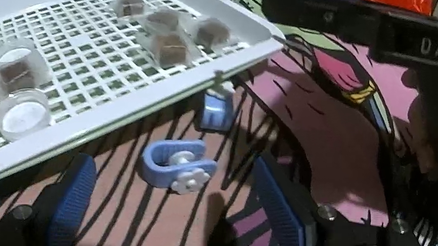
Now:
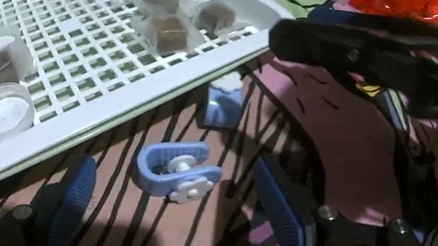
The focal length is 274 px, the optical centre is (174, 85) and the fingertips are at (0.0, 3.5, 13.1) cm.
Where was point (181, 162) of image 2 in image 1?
[181, 157]
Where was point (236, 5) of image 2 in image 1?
[231, 24]
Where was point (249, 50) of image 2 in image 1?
[242, 62]
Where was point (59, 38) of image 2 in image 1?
[70, 51]
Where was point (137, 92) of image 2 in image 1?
[142, 97]
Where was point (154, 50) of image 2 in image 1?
[157, 63]
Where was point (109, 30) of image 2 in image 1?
[115, 46]
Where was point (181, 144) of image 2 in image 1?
[182, 142]
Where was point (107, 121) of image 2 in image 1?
[116, 121]
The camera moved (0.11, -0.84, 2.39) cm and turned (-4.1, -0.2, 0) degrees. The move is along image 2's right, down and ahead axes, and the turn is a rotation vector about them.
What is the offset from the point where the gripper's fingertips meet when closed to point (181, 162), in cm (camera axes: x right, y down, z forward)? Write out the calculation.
Match in image 1: (181, 157)
Lens distortion: small
Without the rotation = (181, 157) rotated by (4.1, 0.2, 0) degrees = (182, 136)
Parallax in y = 136 − 162 = -26 px
Pixels from centre = 136 − 85 = 51 px
Depth = (focal length × move down − pixels from centre × move ahead) ÷ parallax = (274 × (-0.84) − 51 × 2.39) ÷ (-26) = (-230.16 − 121.89) ÷ (-26) = -352.05 ÷ (-26) = 13.5 cm
Right of the camera = (x − centre x) × depth ÷ focal length = (181 − 174) × 13.5 ÷ 274 = 0.3 cm
Down from the camera = (y − centre y) × depth ÷ focal length = (162 − 85) × 13.5 ÷ 274 = 3.8 cm
From the fingertips = (right, down, depth) − fingertips = (0.3, 3.8, 13.5) − (0.0, 3.5, 13.1) = (0.3, 0.3, 0.4) cm
Between the fingers? yes
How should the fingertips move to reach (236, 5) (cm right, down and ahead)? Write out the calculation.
Match in image 1: (231, 24)
Lens distortion: small
Without the rotation = (231, 24) rotated by (4.1, 0.2, 0) degrees = (233, 3)
Parallax in x = 233 − 236 = -3 px, too small to triangulate
Depth by eye ≈ 25.6 cm
Right of the camera ≈ 6.1 cm
Down from the camera ≈ -7.8 cm
From the fingertips = (right, down, depth) − fingertips = (6.1, -7.8, 25.6) − (0.0, 3.5, 13.1) = (6.1, -11.3, 12.5) cm
Between the fingers? no
